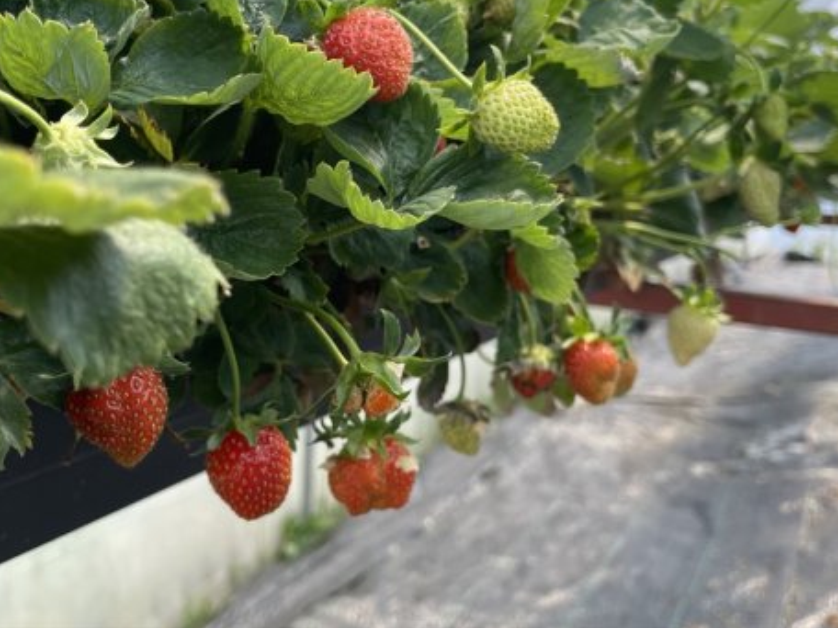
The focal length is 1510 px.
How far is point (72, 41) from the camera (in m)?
0.451
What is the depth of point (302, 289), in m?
0.591
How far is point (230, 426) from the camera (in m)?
0.602
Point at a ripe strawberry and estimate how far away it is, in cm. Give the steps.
Position in the image: (122, 414)
Endpoints: (76, 428), (166, 399)
Size in pixels = sqrt((166 - 76)^2 + (428 - 399)^2) = 95 px
True size: about 3.2 cm
Depth = focal length * true size / size in pixels = 1510 * 3.2 / 95 = 50.9 cm
